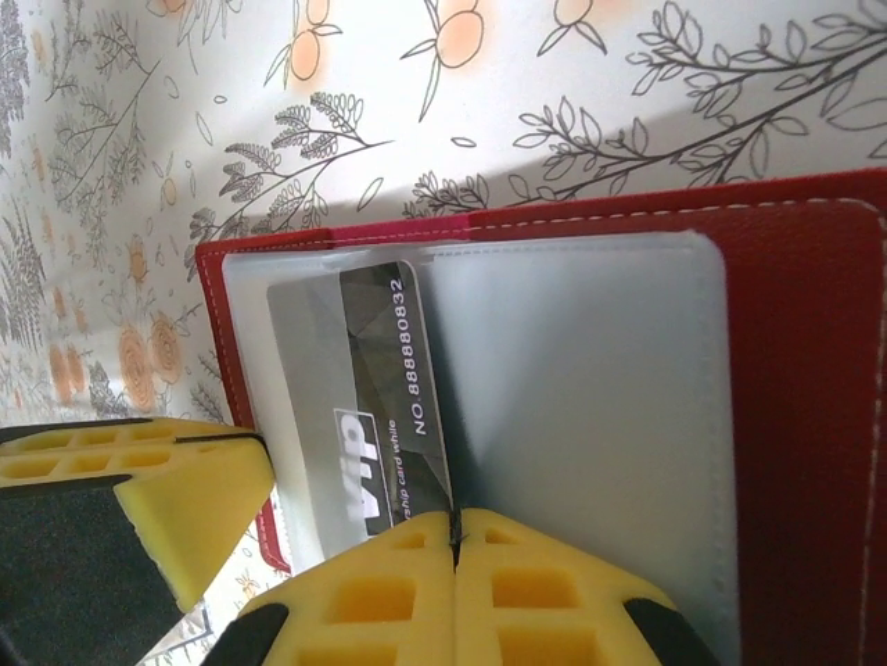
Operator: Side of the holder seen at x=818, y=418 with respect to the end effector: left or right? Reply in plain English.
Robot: My answer: right.
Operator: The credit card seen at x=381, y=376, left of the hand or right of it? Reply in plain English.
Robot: Confirmed: left.
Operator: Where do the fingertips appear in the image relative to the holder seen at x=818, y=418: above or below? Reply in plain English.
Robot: The fingertips appear below the holder seen at x=818, y=418 in the image.
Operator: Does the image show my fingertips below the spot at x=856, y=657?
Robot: No.
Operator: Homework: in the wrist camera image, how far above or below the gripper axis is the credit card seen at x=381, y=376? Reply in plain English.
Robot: A correction of 2.4 centimeters up.
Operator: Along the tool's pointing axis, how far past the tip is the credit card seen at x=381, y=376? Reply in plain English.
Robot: About 1.5 centimeters along the axis.
